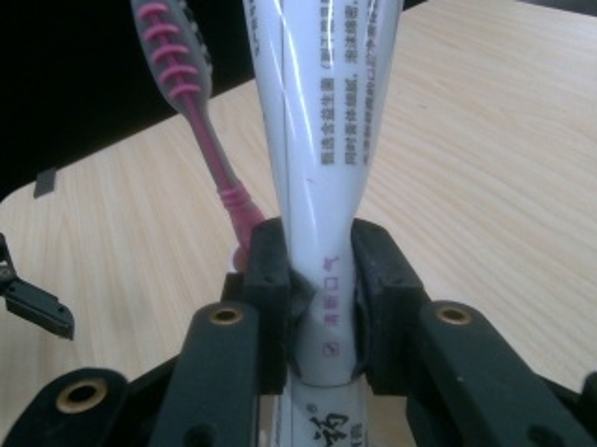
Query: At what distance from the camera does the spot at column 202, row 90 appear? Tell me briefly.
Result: About 101mm from the camera.
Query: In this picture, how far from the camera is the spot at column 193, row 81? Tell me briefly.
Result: Maybe 98mm.
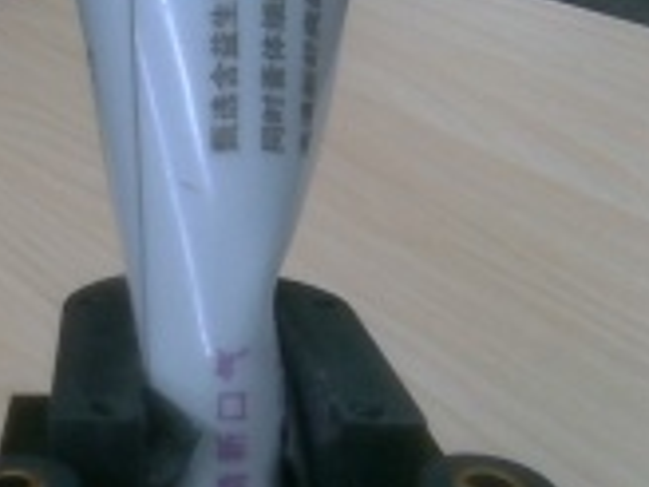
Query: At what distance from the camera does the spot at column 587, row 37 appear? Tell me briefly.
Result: About 467mm from the camera.
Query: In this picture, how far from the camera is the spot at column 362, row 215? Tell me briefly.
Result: Maybe 385mm.
